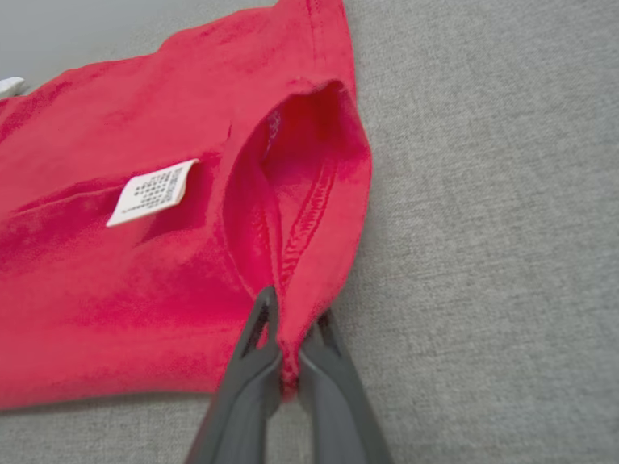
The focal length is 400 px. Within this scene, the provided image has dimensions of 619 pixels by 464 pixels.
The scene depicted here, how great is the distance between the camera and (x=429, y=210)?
0.130 metres

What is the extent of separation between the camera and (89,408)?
12.7 cm

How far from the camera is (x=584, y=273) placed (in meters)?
0.107

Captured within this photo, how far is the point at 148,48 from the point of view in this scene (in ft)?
0.875

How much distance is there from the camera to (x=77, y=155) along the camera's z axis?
198mm

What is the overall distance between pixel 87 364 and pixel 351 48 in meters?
0.165

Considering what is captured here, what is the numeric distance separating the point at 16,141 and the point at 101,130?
7.3 cm

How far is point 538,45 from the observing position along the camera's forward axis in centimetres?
15.9

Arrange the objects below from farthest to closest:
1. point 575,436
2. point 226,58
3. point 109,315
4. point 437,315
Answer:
point 226,58
point 109,315
point 437,315
point 575,436

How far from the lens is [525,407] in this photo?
94 millimetres

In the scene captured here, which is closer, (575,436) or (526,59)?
(575,436)

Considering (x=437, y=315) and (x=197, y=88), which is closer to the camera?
(x=437, y=315)

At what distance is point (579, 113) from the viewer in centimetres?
13.6

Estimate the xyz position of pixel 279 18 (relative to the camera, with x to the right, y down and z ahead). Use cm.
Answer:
(-1.6, -10.7, 20.6)

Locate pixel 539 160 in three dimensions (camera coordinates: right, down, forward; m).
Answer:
(0.071, -0.022, 0.129)

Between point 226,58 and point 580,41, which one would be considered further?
point 226,58

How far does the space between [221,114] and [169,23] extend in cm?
15.2

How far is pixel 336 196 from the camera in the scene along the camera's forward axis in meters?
0.129

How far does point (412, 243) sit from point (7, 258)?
0.559ft

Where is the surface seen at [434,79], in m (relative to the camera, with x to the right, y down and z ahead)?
(0.049, -0.060, 0.164)

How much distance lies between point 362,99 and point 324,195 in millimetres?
57

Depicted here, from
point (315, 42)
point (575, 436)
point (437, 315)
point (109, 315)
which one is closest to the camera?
point (575, 436)

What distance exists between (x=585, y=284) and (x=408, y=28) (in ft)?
0.452
